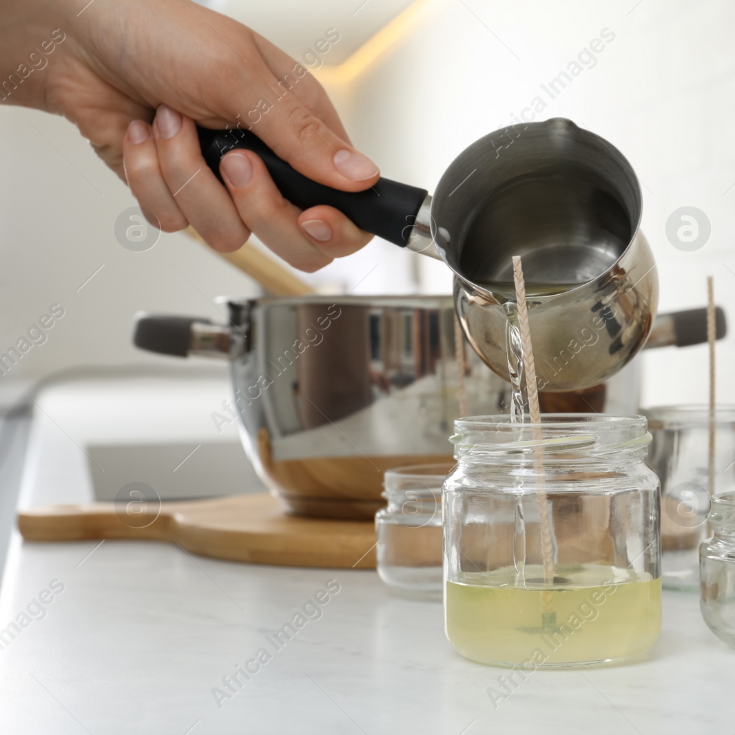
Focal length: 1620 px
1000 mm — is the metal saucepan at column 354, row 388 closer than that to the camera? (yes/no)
yes
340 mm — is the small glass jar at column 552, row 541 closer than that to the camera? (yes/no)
no
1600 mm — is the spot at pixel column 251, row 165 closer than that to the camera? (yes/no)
yes
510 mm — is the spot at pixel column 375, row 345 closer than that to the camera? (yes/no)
no
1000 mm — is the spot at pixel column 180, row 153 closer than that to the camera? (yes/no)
yes
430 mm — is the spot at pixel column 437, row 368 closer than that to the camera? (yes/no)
no
